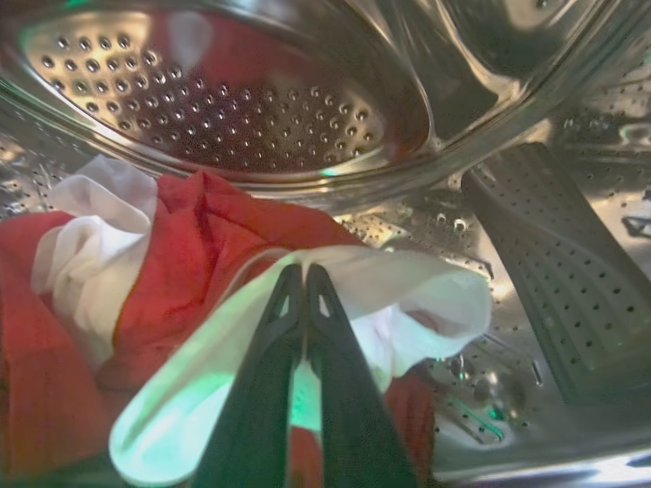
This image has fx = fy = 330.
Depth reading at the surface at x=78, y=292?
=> The distance between the camera and the surface at x=78, y=292 comes out to 167 millimetres.
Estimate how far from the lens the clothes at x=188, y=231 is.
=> The picture puts the clothes at x=188, y=231 at a depth of 187 millimetres.
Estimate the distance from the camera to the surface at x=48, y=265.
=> The z-distance from the camera to the surface at x=48, y=265 is 166 millimetres.
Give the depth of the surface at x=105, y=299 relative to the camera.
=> In this image, the depth of the surface at x=105, y=299 is roughly 168 millimetres.
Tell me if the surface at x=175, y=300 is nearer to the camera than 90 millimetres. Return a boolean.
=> False
